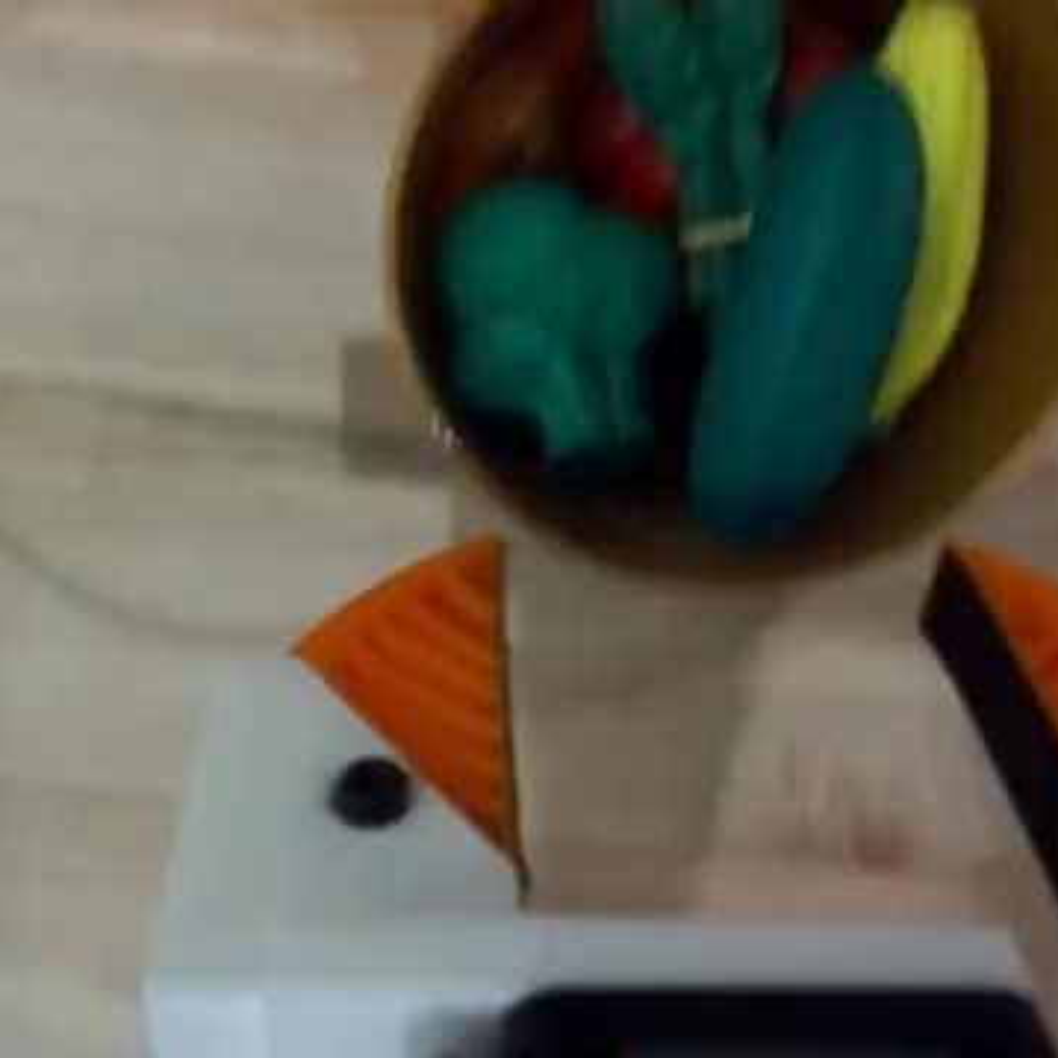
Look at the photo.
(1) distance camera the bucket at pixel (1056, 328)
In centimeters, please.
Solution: It's 21.2 centimeters away.
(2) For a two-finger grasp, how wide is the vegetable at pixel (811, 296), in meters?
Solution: Probably around 0.030 meters.
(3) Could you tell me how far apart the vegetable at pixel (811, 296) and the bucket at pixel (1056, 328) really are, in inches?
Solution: It comes to 2.5 inches.
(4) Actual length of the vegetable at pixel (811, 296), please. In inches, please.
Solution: Best guess, 3.4 inches.
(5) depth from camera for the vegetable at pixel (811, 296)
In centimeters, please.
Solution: The camera is 18.4 centimeters from the vegetable at pixel (811, 296).
